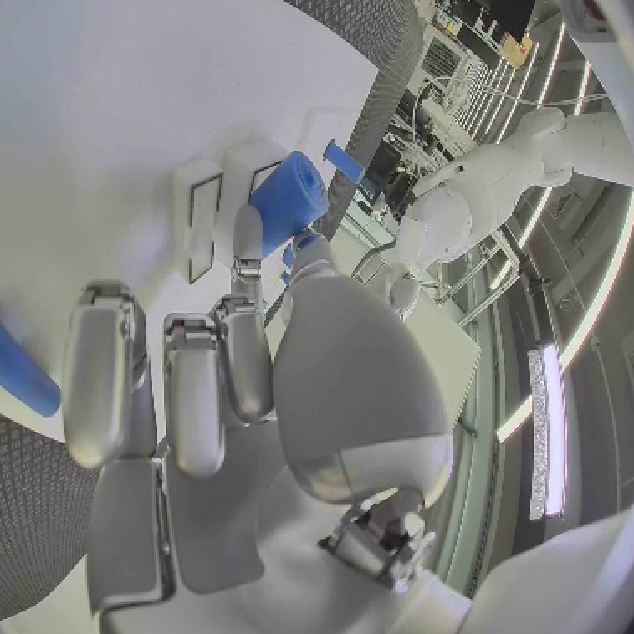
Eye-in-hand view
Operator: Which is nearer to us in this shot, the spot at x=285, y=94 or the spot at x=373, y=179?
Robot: the spot at x=285, y=94
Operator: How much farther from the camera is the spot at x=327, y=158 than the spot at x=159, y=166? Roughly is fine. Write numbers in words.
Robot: fourteen centimetres
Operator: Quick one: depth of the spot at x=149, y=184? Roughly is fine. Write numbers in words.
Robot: seven centimetres
